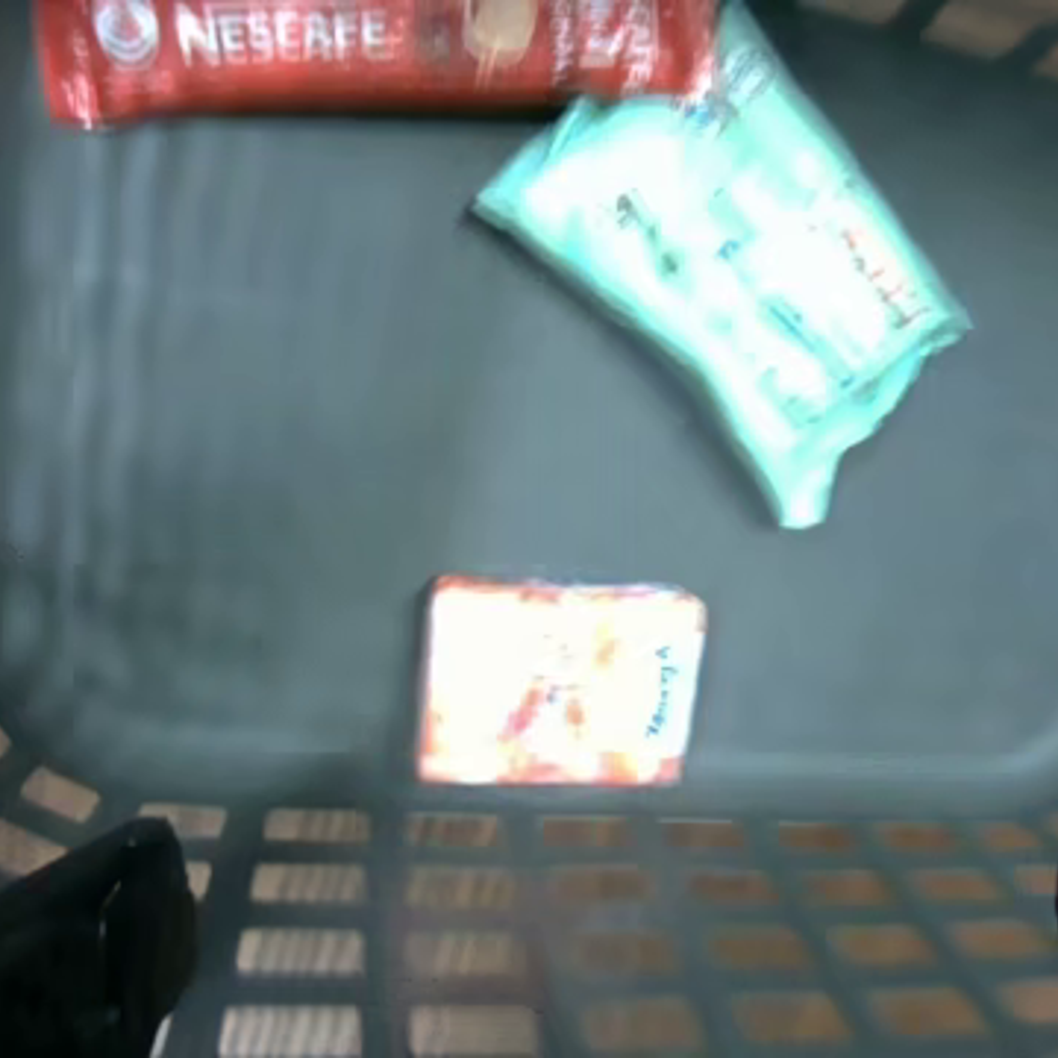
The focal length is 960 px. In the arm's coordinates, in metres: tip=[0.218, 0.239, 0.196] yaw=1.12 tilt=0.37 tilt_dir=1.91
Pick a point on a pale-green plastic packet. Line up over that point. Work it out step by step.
Pale-green plastic packet: at (700, 207)
Where the gripper would land: (465, 526)
Offset right in the image ≈ 0.057 m
Offset up in the image ≈ 0.084 m
Image right, in the arm's axes = (cos(yaw), sin(yaw)) = (cos(1.12), sin(1.12)) = (0.436, 0.900)
Image up, in the arm's axes = (-sin(yaw), cos(yaw)) = (-0.900, 0.436)
Move = offset right × image right + offset up × image up = 0.057 × (0.436, 0.900) + 0.084 × (-0.900, 0.436) = (-0.051, 0.088) m
Goal = tip + move = (0.218, 0.239) + (-0.051, 0.088) = (0.167, 0.327) m
Length of the move = √((-0.051)² + 0.088²) = 0.102 m
Lined up already (within 0.02 m)? 0.102 ≥ 0.02, so no
